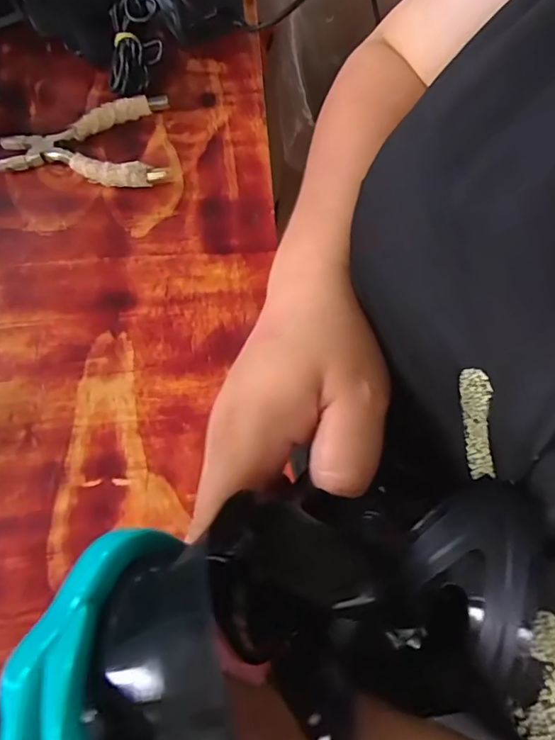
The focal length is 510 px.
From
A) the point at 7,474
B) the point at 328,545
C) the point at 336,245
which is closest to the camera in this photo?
the point at 328,545

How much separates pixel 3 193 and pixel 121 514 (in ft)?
0.831

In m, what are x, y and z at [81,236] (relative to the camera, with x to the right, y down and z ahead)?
(-0.138, -0.096, 0.357)

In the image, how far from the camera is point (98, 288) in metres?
0.340

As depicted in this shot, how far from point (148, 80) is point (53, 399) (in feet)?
0.866

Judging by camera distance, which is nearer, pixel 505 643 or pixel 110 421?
pixel 505 643

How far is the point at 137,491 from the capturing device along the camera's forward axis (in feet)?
0.955

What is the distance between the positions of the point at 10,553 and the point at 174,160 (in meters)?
0.282

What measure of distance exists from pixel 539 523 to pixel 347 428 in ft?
0.217

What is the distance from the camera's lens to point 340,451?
185 mm

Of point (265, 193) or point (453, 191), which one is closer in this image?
point (453, 191)

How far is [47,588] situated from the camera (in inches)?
10.88

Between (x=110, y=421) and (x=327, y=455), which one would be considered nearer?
(x=327, y=455)

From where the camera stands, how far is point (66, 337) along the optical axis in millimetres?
328

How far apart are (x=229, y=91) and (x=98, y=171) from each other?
13.9 cm

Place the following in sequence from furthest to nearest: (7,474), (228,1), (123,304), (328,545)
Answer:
(228,1), (123,304), (7,474), (328,545)

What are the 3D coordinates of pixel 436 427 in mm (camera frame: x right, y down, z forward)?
(63, 21, 201)

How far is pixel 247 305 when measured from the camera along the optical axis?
0.332 metres

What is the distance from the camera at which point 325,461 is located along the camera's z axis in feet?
0.611

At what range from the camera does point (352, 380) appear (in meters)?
0.189

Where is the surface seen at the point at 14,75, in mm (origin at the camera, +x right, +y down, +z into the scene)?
(-230, -259, 424)

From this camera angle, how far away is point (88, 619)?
0.146m

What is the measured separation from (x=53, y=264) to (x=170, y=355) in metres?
0.110
